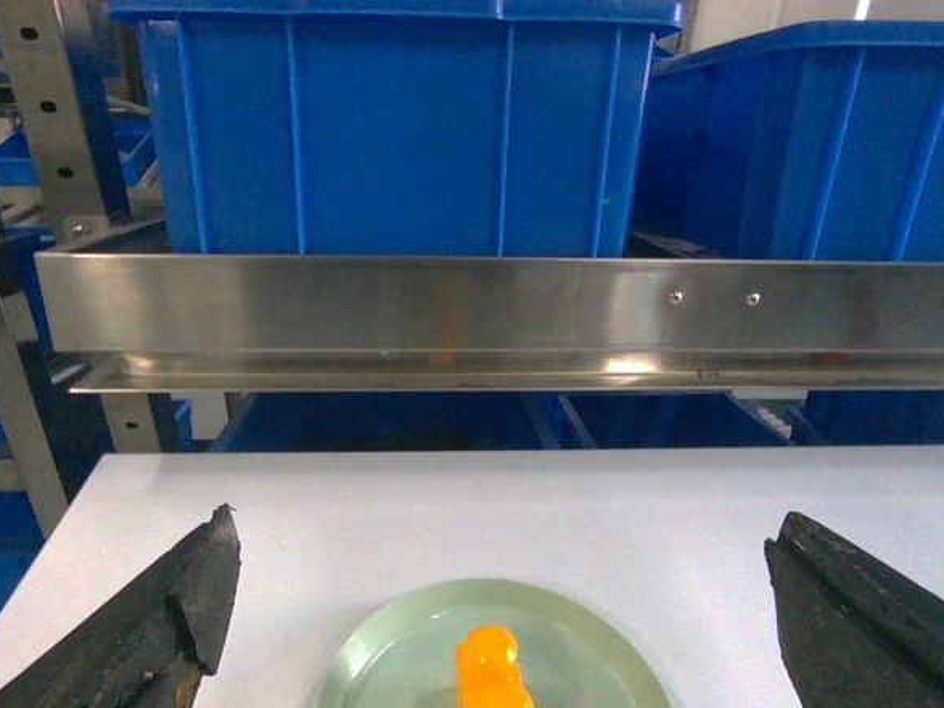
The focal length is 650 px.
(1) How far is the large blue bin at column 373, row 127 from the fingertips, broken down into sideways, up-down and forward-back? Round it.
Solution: left by 5 cm / up by 1 cm / forward by 37 cm
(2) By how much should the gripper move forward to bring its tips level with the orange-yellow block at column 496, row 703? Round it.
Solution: 11 cm
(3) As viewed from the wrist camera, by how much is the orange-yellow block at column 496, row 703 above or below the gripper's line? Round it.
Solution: down by 20 cm
